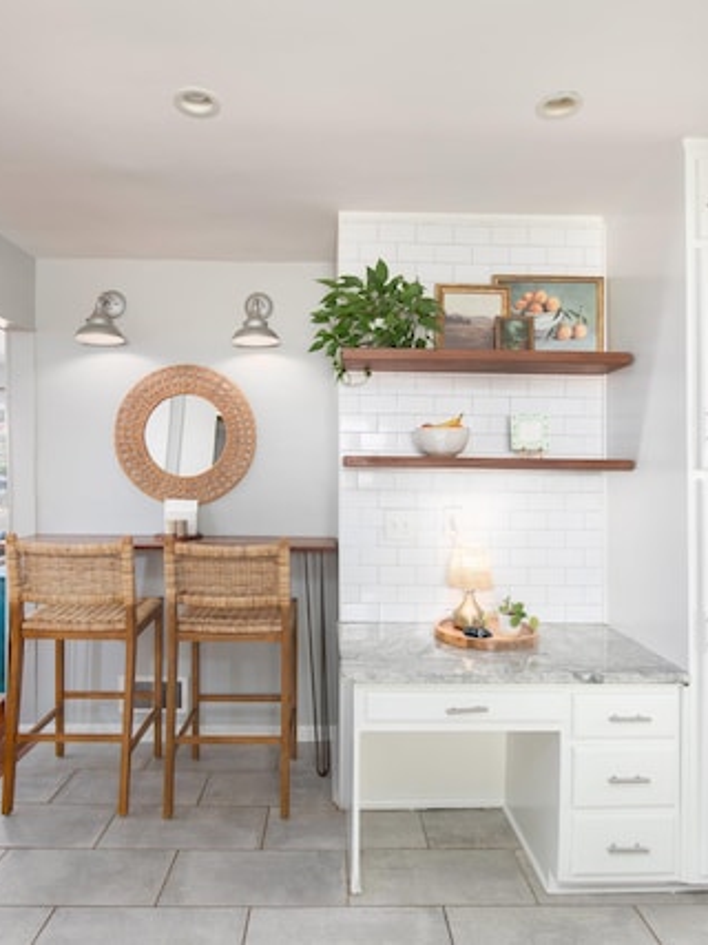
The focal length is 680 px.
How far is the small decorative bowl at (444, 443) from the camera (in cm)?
258.8
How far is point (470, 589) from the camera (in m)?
2.55
